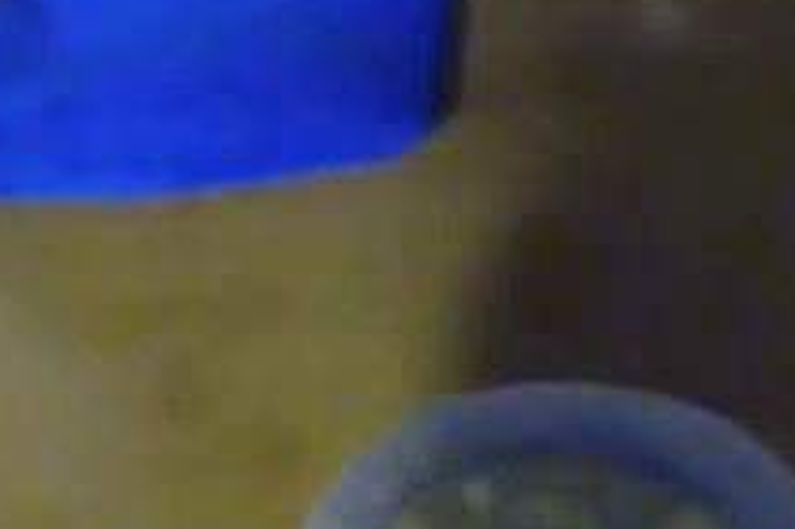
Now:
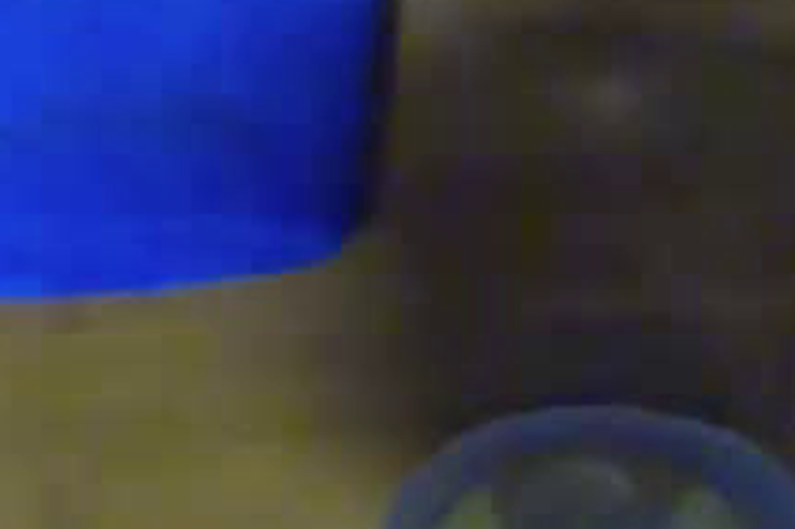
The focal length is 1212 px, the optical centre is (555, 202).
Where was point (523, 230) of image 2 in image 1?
[587, 125]
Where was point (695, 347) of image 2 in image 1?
[738, 220]
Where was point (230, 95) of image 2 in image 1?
[328, 16]
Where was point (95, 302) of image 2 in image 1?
[212, 197]
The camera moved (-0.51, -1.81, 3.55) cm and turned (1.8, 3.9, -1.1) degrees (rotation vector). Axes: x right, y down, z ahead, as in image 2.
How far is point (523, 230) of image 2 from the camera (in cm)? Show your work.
Same point in image 1: (587, 125)
Lens distortion: too large to triangulate
Estimated depth ≈ 24.4 cm
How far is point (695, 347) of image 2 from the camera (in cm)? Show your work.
Same point in image 1: (738, 220)
Lens distortion: too large to triangulate
Estimated depth ≈ 22.7 cm
